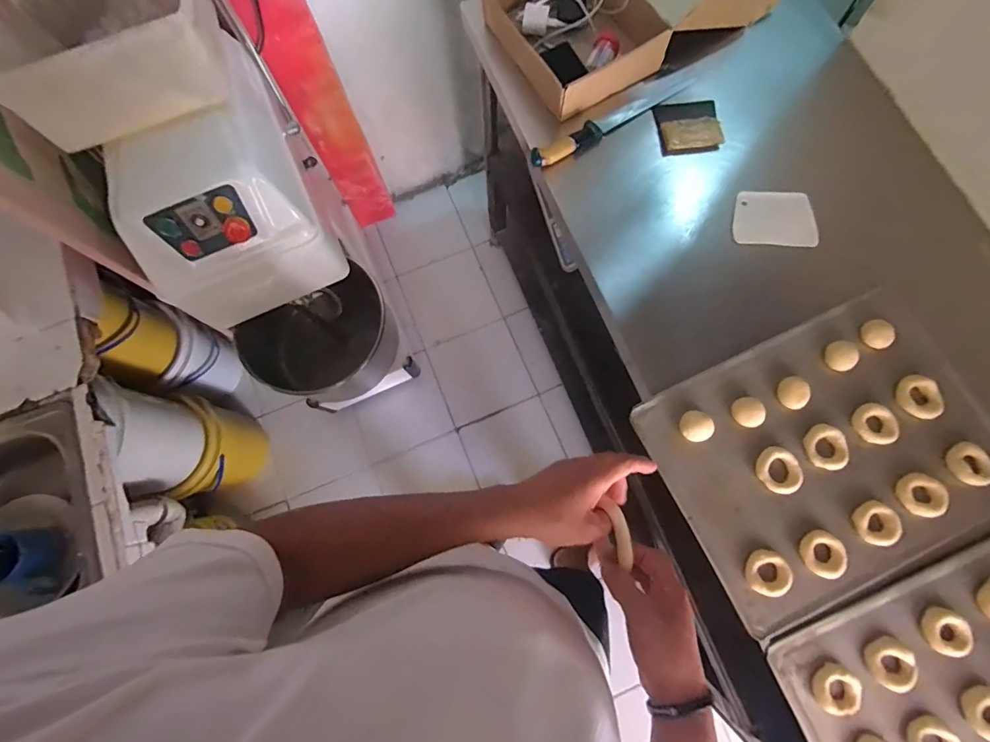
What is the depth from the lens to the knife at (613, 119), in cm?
73.3
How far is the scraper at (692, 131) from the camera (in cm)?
72.2
